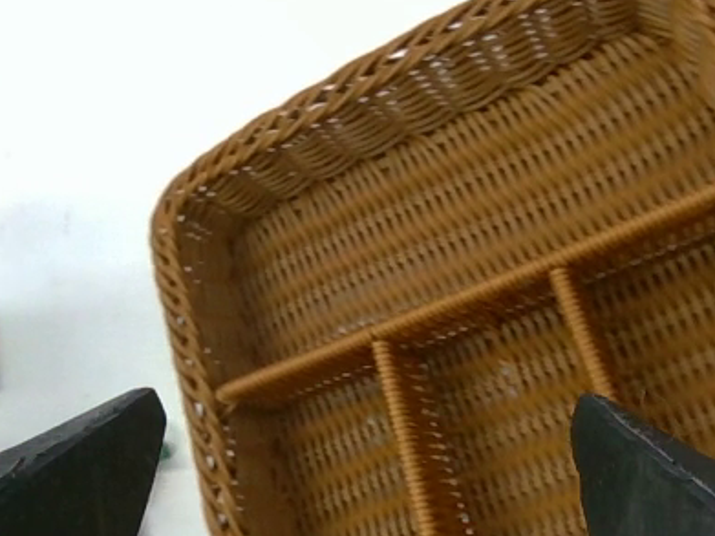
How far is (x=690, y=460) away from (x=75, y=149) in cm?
49.6

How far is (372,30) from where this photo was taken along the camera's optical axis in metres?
0.43

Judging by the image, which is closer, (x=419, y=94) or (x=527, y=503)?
(x=527, y=503)

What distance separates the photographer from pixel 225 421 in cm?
35.0

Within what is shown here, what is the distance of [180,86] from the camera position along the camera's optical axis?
0.49 meters

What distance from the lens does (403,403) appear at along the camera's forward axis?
1.013 feet

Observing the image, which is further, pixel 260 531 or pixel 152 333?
pixel 152 333

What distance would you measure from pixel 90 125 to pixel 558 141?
0.33 metres

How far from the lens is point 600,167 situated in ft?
1.12

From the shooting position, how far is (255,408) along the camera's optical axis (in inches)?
14.61

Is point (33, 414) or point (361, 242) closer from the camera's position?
point (361, 242)

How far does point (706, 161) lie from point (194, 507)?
0.32 m

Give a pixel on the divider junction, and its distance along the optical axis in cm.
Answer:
[384, 346], 31.7 cm

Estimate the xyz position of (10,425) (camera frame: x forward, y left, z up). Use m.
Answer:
(0.484, 0.234, -0.106)

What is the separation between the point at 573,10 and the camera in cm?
33.0

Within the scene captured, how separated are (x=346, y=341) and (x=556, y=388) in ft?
0.33

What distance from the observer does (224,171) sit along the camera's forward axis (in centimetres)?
37.8

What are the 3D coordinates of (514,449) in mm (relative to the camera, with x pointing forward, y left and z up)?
(329, -74, -85)
